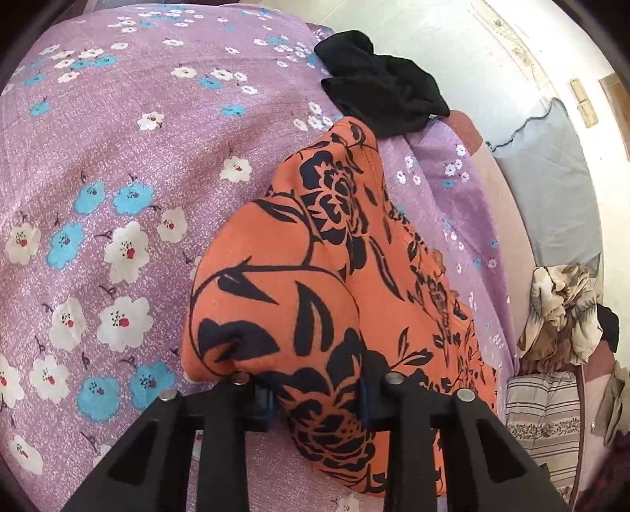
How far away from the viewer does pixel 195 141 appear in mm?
125

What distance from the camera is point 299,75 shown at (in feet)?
0.87

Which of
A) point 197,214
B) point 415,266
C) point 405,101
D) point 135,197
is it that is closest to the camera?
point 135,197

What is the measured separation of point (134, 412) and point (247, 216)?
97 mm

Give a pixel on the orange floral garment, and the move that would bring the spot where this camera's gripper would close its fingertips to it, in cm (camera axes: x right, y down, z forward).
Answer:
[315,284], offset (0.1, -3.0, -4.2)

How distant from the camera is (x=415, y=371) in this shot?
0.499ft

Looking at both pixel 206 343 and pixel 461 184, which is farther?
pixel 461 184

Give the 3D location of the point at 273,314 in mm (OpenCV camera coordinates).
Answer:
(-13, 14, 77)

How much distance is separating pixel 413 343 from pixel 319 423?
0.11 metres

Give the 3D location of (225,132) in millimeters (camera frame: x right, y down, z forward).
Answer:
(-63, -100, 145)

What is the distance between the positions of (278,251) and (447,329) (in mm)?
224

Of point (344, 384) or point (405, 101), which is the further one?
point (405, 101)

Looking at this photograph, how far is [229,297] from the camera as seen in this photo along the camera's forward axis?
0.08 meters

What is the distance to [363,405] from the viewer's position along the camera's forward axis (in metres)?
0.07

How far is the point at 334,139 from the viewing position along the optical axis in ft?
0.51

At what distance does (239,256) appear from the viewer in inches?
3.30

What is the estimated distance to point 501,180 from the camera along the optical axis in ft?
1.46

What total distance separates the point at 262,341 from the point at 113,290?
0.07 m
